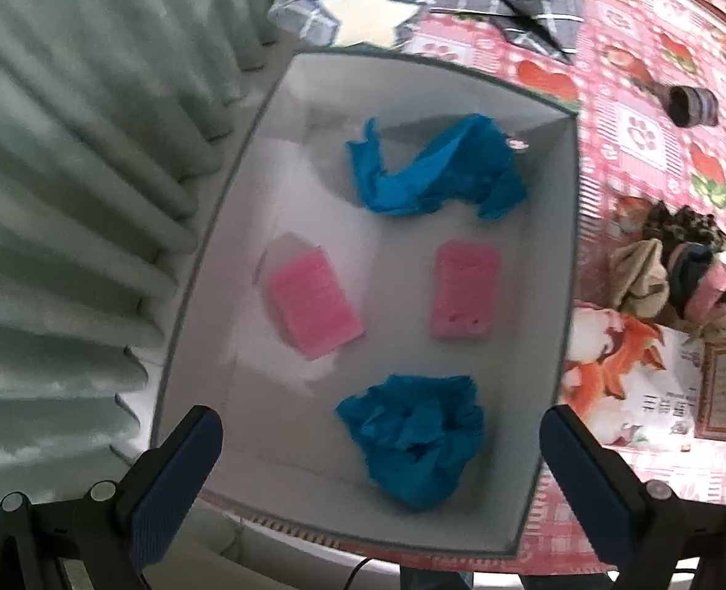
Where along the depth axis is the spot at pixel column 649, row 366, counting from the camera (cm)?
20.0 centimeters

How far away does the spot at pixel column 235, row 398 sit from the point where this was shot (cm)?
26.2 centimeters

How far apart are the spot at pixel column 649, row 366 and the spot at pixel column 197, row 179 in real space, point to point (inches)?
40.3 inches

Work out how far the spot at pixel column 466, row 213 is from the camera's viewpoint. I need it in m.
0.285 meters

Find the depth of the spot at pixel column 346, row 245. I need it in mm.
284 millimeters

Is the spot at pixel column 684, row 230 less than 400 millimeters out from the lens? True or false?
true

